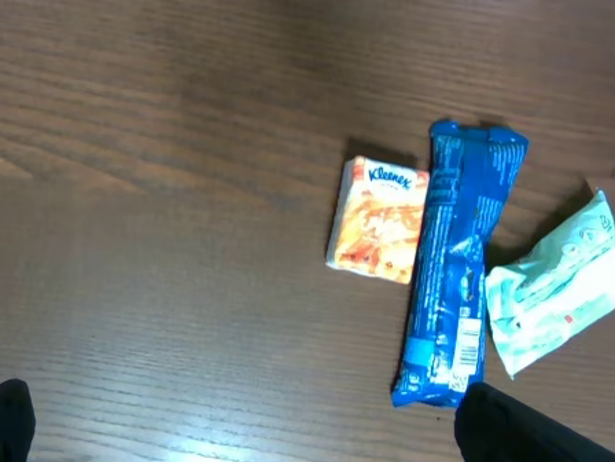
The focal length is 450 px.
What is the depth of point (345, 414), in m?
0.309
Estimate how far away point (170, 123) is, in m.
0.304
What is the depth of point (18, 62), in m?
0.297
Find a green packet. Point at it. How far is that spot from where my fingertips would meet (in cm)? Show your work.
Where the fingertips would meet: at (238, 406), depth ≈ 9.5 cm
Green packet: at (555, 290), depth ≈ 28.2 cm
Ahead = object depth - fingertip depth = 28.2 - 9.5 = 18.7 cm
Right of the fingertips ≈ 20.0 cm
Down from the fingertips ≈ -0.7 cm
Straight-line distance = √(ahead² + right² + down²) = √(18.7² + 20.0² + (-0.7)²) = 27.4 cm
